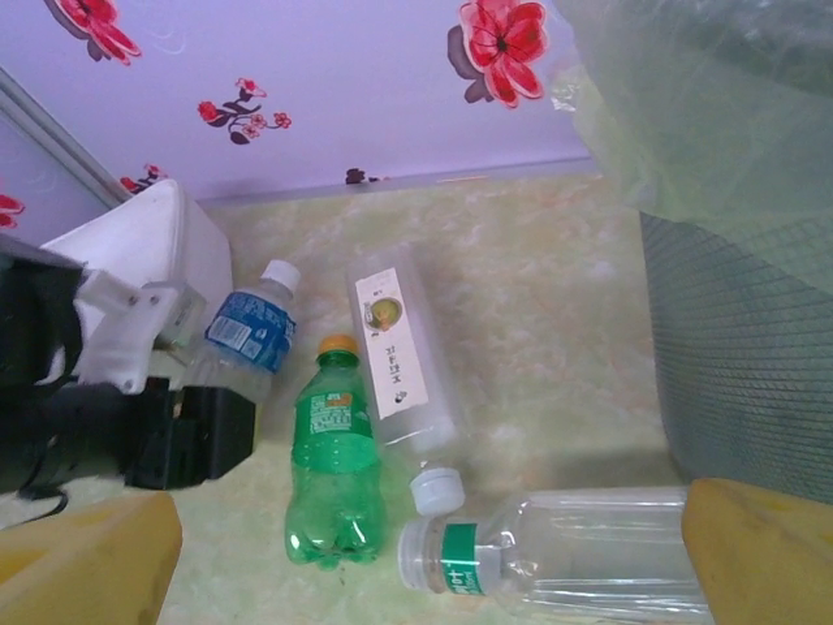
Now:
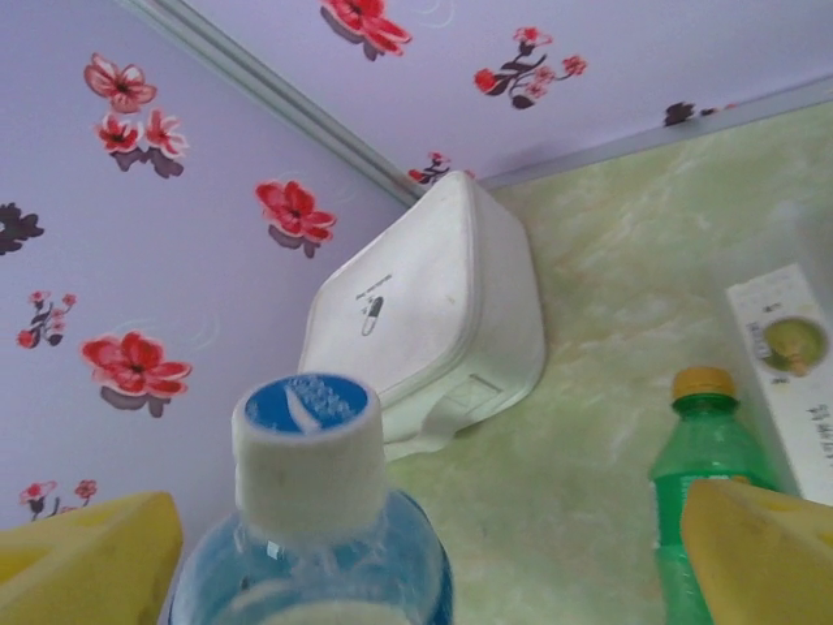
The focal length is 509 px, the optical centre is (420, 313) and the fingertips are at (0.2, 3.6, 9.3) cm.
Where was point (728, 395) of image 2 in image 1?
[351, 352]
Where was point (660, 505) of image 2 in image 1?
[296, 420]
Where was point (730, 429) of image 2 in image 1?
[347, 370]
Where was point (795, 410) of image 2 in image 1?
[380, 350]
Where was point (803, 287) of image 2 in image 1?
[395, 281]
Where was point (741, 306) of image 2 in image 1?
[361, 292]
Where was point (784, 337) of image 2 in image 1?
[381, 309]
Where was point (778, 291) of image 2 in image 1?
[382, 283]
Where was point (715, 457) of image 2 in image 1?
[334, 384]
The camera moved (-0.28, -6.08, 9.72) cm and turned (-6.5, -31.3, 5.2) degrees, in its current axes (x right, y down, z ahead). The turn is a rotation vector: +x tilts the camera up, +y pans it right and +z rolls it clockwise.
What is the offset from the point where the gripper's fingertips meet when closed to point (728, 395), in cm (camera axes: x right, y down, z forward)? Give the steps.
Match in image 1: (351, 352)
Lens distortion: small
With the camera's turn undone = (351, 352) rotated by (6.5, 31.3, -5.2) degrees = (643, 286)
Parallax in y = 286 - 395 = -109 px
Pixels from centre = 286 - 313 = -27 px
Depth = (focal length * move down - pixels from centre * move ahead) / parallax = (509 * (-6.08) - (-27) * 9.72) / (-109) = (-3094.72 - (-262.44)) / (-109) = -2832.28 / (-109) = 26.0 cm
Right of the camera: about 15.9 cm
Down from the camera: about 4.2 cm
Offset = (right, down, depth) - fingertips = (15.9, 4.2, 26.0) - (0.2, 3.6, 9.3) = (15.7, 0.6, 16.7) cm
Between the fingers? no
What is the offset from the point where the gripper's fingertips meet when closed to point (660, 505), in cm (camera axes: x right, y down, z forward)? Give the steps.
Match in image 1: (296, 420)
Lens distortion: small
With the camera's turn undone = (296, 420) rotated by (6.5, 31.3, -5.2) degrees = (589, 359)
Parallax in y = 359 - 505 = -146 px
Pixels from centre = 359 - 313 = 46 px
Depth = (focal length * move down - pixels from centre * move ahead) / parallax = (509 * (-6.08) - 46 * 9.72) / (-146) = (-3094.72 - 447.12) / (-146) = -3541.84 / (-146) = 24.3 cm
Right of the camera: about 11.6 cm
Down from the camera: about 9.3 cm
Offset = (right, down, depth) - fingertips = (11.6, 9.3, 24.3) - (0.2, 3.6, 9.3) = (11.4, 5.7, 15.0) cm
Between the fingers? no
